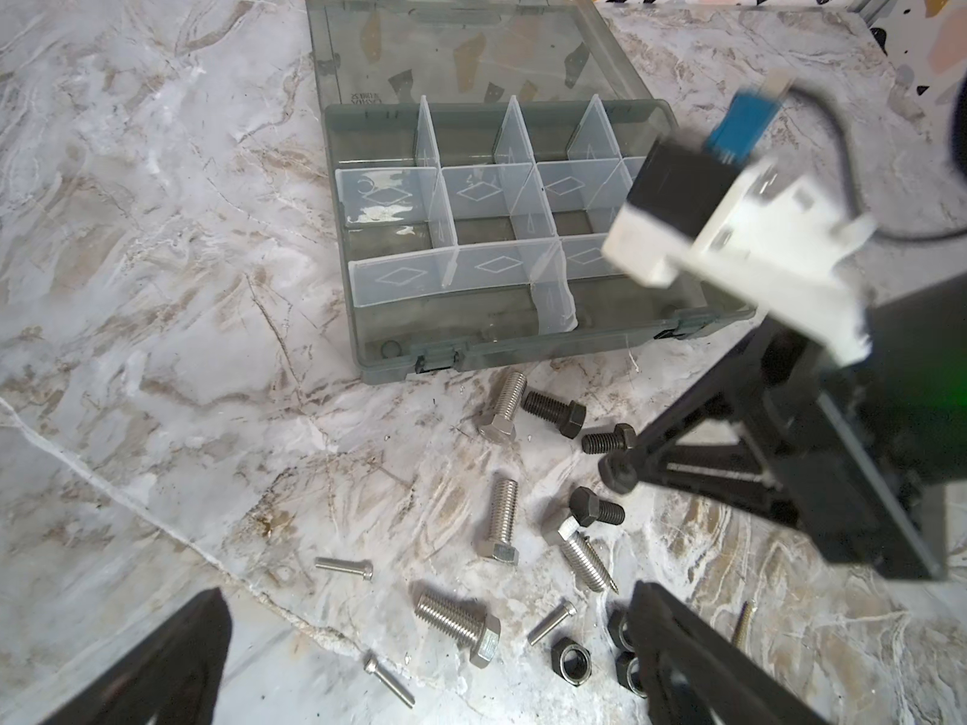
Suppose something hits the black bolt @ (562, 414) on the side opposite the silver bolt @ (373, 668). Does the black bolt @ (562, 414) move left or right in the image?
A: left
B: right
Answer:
A: left
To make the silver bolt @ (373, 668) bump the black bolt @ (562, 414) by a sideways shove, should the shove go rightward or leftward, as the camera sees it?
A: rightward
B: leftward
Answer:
A: rightward
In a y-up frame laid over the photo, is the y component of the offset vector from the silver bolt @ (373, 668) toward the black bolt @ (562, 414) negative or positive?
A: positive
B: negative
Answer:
A: positive
